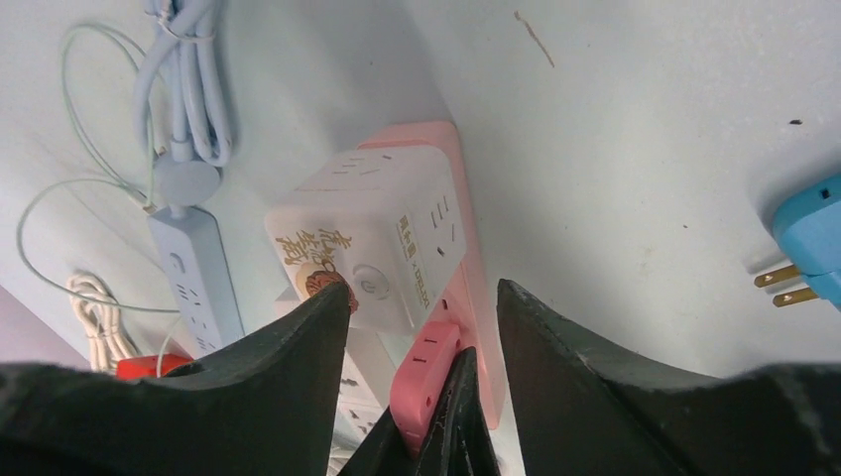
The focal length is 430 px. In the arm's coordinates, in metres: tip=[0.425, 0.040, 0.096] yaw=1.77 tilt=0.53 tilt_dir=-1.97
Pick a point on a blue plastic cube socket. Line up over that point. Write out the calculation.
Blue plastic cube socket: pixel (807, 217)
Spot straight below the gripper: (429, 278)
Error right in the image ≈ 0.116 m
Error up in the image ≈ 0.022 m
Image right, in the arm's axes = (cos(yaw), sin(yaw)) = (cos(1.77), sin(1.77)) = (-0.198, 0.980)
Image up, in the arm's axes = (-sin(yaw), cos(yaw)) = (-0.980, -0.198)
Move = error right × image right + error up × image up = 0.116 × (-0.198, 0.980) + 0.022 × (-0.980, -0.198) = (-0.045, 0.109) m
Goal = tip + move = (0.425, 0.040) + (-0.045, 0.109) = (0.380, 0.149) m
Length of the move = √((-0.045)² + 0.109²) = 0.118 m
Lined up already (within 0.02 m)? 0.118 ≥ 0.02, so no
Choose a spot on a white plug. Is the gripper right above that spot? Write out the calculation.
White plug: pixel (366, 228)
Spot straight below the gripper: (429, 278)
Error right in the image ≈ -0.018 m
Error up in the image ≈ 0.022 m
Image right, in the arm's axes = (cos(yaw), sin(yaw)) = (cos(1.77), sin(1.77)) = (-0.198, 0.980)
Image up, in the arm's axes = (-sin(yaw), cos(yaw)) = (-0.980, -0.198)
Move = error right × image right + error up × image up = -0.018 × (-0.198, 0.980) + 0.022 × (-0.980, -0.198) = (-0.018, -0.022) m
Goal = tip + move = (0.425, 0.040) + (-0.018, -0.022) = (0.407, 0.018) m
Length of the move = √((-0.018)² + (-0.022)²) = 0.028 m
Lined up (within 0.02 m)? 0.028 ≥ 0.02, so no
